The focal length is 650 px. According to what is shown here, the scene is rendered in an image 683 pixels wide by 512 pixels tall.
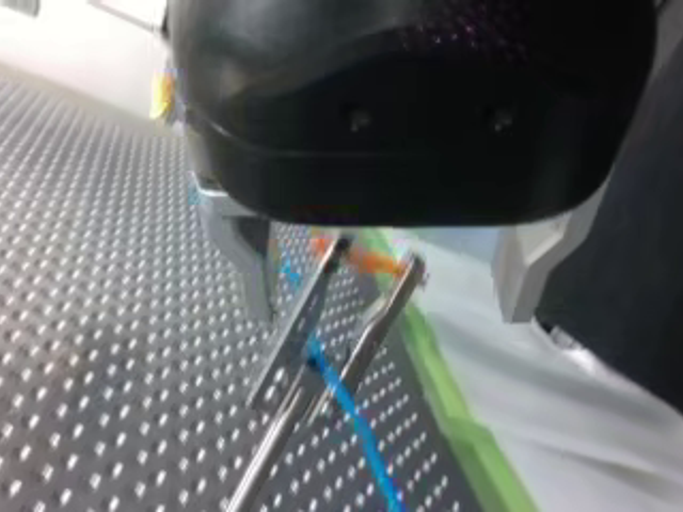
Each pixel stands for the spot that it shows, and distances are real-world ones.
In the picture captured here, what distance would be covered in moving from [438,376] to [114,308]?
263 mm

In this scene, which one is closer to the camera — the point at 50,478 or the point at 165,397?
the point at 50,478

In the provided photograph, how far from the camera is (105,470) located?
0.289 meters

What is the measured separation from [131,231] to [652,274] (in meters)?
0.613

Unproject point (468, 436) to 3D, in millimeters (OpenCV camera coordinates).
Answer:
(92, 131, 466)

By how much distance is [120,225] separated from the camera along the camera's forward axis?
509mm

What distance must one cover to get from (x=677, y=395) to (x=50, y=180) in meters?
0.716

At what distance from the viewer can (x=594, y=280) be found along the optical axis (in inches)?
33.22

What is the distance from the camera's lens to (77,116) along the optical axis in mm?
682

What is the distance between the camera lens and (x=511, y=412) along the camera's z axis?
0.539 metres

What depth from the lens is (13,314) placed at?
357 millimetres

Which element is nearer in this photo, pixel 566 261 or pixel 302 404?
pixel 302 404

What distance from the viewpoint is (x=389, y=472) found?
385 mm

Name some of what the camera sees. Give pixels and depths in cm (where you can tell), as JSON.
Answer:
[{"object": "forked clip", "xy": [370, 340], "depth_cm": 19.8}, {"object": "blue cable", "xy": [351, 410]}]

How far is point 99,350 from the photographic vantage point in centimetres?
36.1

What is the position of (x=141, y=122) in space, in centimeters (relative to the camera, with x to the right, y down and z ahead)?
(-23.3, -15.6, 76.4)

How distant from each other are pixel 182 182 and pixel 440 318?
0.965ft

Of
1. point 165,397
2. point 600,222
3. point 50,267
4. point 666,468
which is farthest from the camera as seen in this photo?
point 600,222
